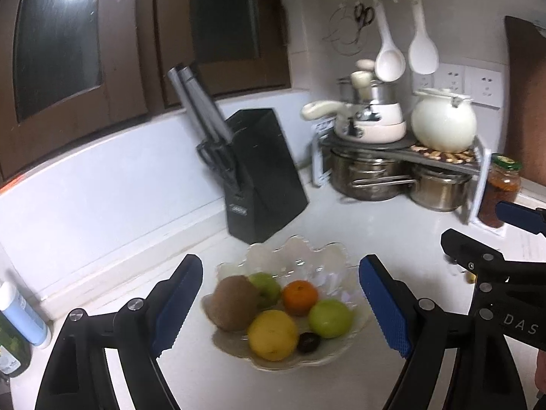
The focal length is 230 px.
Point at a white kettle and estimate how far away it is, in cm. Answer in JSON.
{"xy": [444, 121], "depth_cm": 36.1}
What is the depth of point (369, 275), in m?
0.100
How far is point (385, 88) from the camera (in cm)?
43.0
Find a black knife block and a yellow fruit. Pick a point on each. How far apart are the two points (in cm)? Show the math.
Black knife block: pixel (271, 198), depth ≈ 41.2 cm
Yellow fruit: pixel (274, 332), depth ≈ 20.1 cm
Difference across the image ≈ 12.8 cm
Depth difference = 41.2 − 20.1 = 21.1 cm
Straight-line distance = √(difference across the image² + depth difference²) = √(12.8² + 21.1²) = 24.7 cm
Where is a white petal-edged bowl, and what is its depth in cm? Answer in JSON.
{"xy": [324, 266], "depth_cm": 30.4}
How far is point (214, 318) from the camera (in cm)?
21.7
